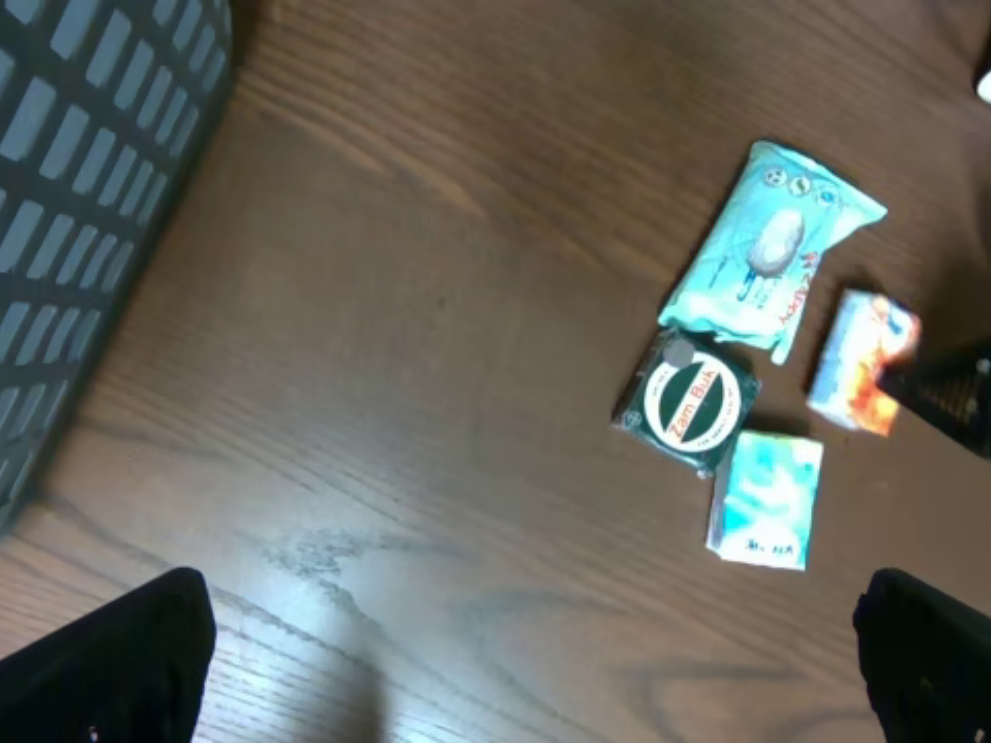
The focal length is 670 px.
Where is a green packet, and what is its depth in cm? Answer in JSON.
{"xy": [686, 401], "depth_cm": 37.7}
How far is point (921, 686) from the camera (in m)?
0.078
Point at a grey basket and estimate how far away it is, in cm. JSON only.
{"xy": [44, 102], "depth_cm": 21.3}
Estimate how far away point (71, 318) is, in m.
0.298
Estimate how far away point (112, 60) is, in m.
0.238
